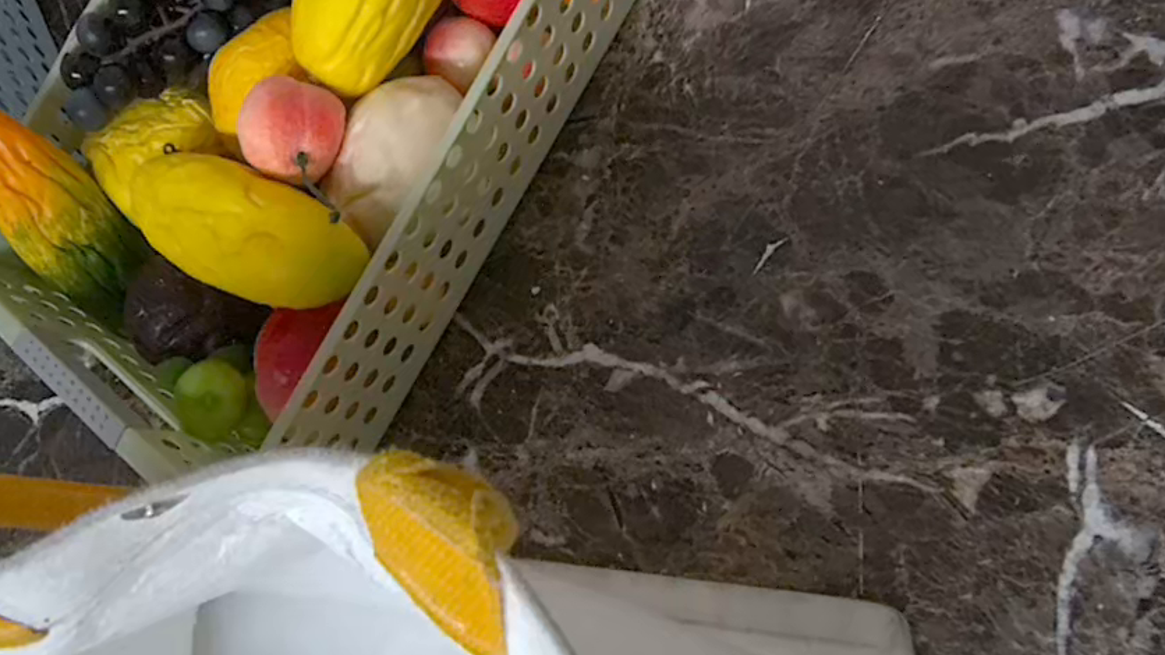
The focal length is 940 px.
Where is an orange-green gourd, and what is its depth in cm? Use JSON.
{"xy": [41, 193], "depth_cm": 40.5}
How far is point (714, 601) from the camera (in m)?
0.352
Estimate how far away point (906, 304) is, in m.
0.355
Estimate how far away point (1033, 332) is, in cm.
33.7
